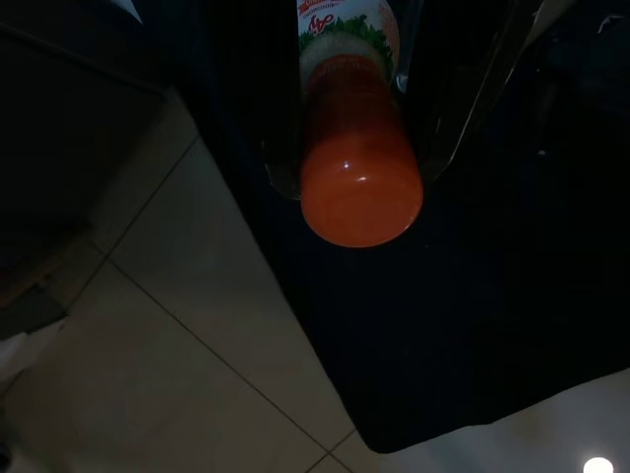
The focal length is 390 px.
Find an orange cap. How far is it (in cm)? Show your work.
Location: (359, 177)
Edges: (306, 151), (411, 151)
Size in the image = 411 - 306 = 105 px
True size: about 1.9 cm
Distance from the camera = focal length * true size / size in the image = 390 * 1.9 / 105 = 7.1 cm
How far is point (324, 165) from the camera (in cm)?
6.8
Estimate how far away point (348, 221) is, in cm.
7.2
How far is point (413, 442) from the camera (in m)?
0.829
